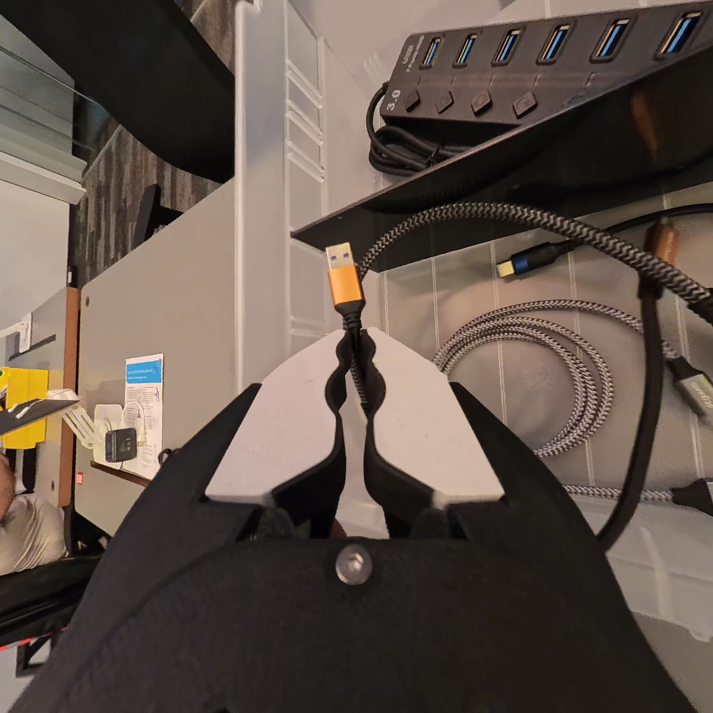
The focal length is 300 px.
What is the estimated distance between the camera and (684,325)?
123mm

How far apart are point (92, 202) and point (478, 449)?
4791 mm

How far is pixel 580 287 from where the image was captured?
0.144 meters

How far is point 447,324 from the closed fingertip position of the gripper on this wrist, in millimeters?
68

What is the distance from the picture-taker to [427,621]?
0.043 meters

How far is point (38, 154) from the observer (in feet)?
10.817

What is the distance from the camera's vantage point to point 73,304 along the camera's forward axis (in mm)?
1055

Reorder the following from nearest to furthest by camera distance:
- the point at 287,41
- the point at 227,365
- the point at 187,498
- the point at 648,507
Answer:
the point at 187,498 < the point at 648,507 < the point at 287,41 < the point at 227,365

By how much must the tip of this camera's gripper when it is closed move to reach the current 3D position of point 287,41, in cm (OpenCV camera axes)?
(-3.8, -16.0, 1.9)

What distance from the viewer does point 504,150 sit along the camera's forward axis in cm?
10.0

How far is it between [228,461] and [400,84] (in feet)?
0.743

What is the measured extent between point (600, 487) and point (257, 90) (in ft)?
0.803

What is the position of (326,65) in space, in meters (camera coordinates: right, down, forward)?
(-0.019, -0.179, 0.184)

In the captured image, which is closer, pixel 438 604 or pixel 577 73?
pixel 438 604

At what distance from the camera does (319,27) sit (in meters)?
0.177

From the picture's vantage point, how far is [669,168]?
11.2 centimetres

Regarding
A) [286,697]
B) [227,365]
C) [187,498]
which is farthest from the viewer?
[227,365]

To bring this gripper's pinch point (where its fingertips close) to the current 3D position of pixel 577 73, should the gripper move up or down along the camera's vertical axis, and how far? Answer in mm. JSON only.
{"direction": "up", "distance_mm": 113}

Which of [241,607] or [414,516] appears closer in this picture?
[241,607]

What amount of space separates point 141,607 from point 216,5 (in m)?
3.144

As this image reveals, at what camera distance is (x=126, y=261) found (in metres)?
0.826

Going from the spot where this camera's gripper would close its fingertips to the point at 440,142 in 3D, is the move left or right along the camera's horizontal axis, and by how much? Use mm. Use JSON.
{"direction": "right", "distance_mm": 51}

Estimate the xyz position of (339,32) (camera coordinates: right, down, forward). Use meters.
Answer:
(-0.010, -0.195, 0.180)

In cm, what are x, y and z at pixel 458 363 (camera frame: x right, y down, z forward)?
(6.0, 0.4, 17.5)

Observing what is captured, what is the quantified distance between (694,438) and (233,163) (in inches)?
39.17

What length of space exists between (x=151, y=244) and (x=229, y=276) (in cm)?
36.7

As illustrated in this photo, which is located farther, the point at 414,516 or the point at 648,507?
the point at 648,507
